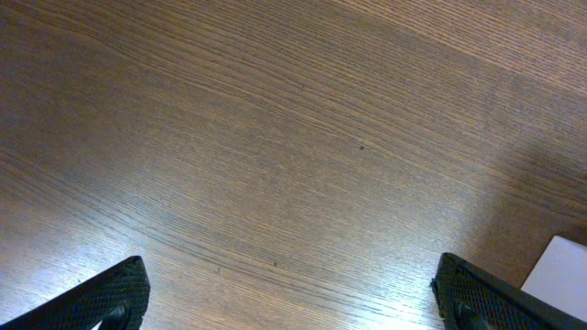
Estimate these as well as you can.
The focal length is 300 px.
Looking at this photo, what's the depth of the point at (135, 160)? Estimated at 282 millimetres.
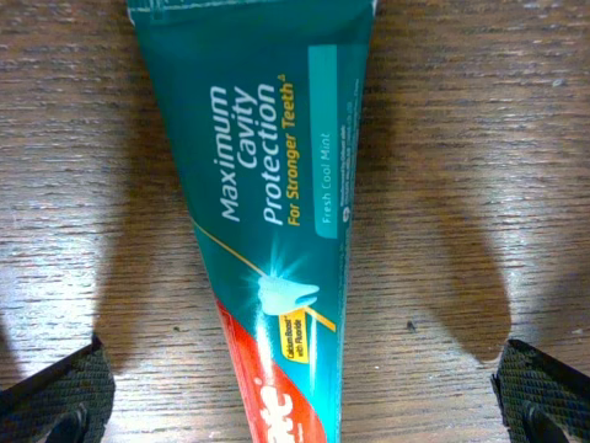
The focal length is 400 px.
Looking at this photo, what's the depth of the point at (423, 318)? Estimated at 91 millimetres.
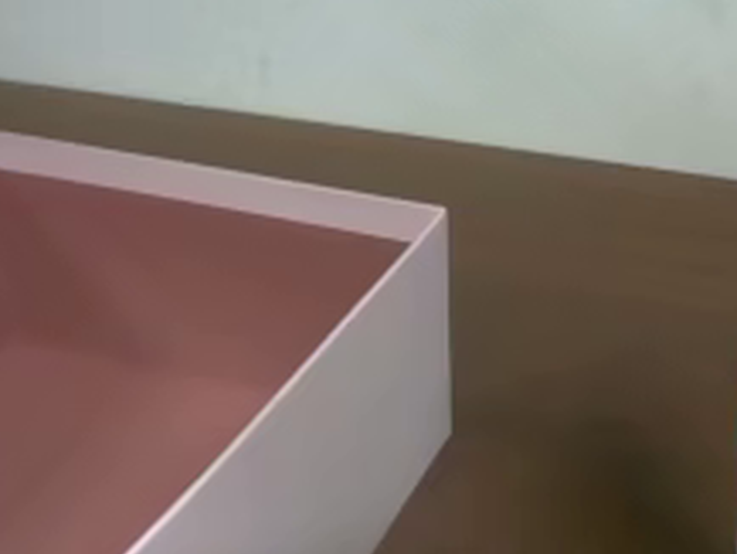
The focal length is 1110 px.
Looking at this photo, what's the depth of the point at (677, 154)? Estimated at 612 millimetres.
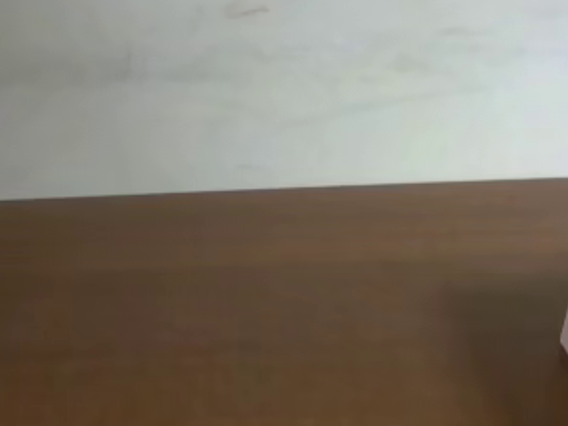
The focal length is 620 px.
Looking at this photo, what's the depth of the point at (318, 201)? Estimated at 596 millimetres.
